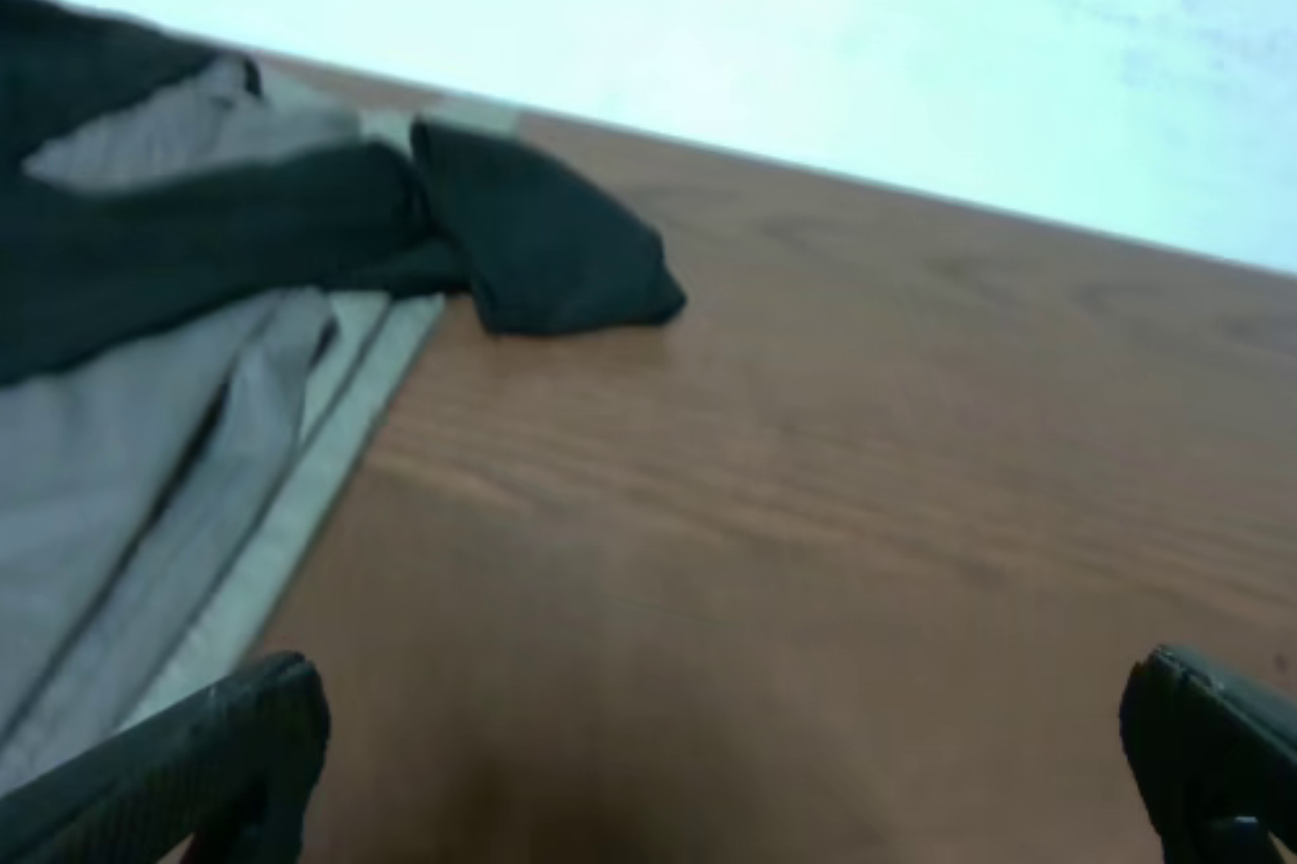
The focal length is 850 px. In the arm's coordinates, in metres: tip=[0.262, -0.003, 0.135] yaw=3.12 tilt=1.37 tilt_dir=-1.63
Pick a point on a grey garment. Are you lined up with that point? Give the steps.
Grey garment: pixel (24, 497)
Spot straight below the gripper: below the image
Error right in the image ≈ -0.170 m
Error up in the image ≈ 0.110 m
Image right, in the arm's axes = (cos(yaw), sin(yaw)) = (cos(3.12), sin(3.12)) = (-1.000, 0.022)
Image up, in the arm's axes = (-sin(yaw), cos(yaw)) = (-0.022, -1.000)
Move = error right * image right + error up * image up = -0.170 * (-1.000, 0.022) + 0.110 * (-0.022, -1.000) = (0.168, -0.114) m
New position = tip + move = (0.262, -0.003) + (0.168, -0.114) = (0.430, -0.117) m
Length of the move = sqrt(0.168^2 + (-0.114)^2) = 0.203 m
Lined up (within 0.02 m)? 0.203 >= 0.02, so no
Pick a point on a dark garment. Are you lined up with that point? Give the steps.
Dark garment: pixel (562, 254)
Spot straight below the gripper: below the image
Error right in the image ≈ -0.051 m
Error up in the image ≈ 0.287 m
Image right, in the arm's axes = (cos(yaw), sin(yaw)) = (cos(3.12), sin(3.12)) = (-1.000, 0.022)
Image up, in the arm's axes = (-sin(yaw), cos(yaw)) = (-0.022, -1.000)
Move = error right * image right + error up * image up = -0.051 * (-1.000, 0.022) + 0.287 * (-0.022, -1.000) = (0.045, -0.288) m
New position = tip + move = (0.262, -0.003) + (0.045, -0.288) = (0.307, -0.291) m
Length of the move = sqrt(0.045^2 + (-0.288)^2) = 0.291 m
Lined up (within 0.02 m)? 0.291 >= 0.02, so no
